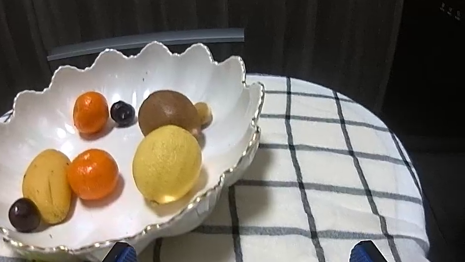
(1) Going by the photo, to move the white scalloped bowl at (40, 124) to where the large lemon is, would you go right or left?
Solution: Right.
(2) Is the large lemon skinnier than 0.04 m?
Solution: No.
